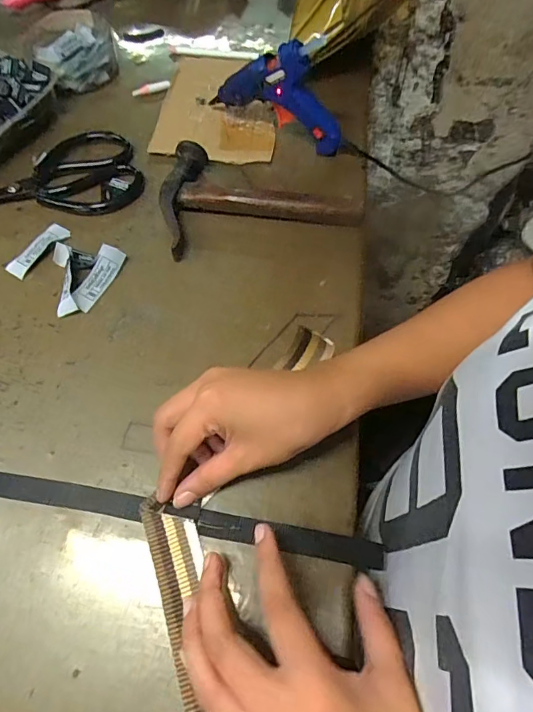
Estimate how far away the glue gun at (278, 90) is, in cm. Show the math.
Endpoints: (210, 102), (342, 144)
True size: about 13.4 cm
Apparent size = sqrt((342 - 210)^2 + (144 - 102)^2) = 139 px
Focal length: about 450 px
Distance from the camera = focal length * true size / apparent size = 450 * 13.4 / 139 = 43.4 cm
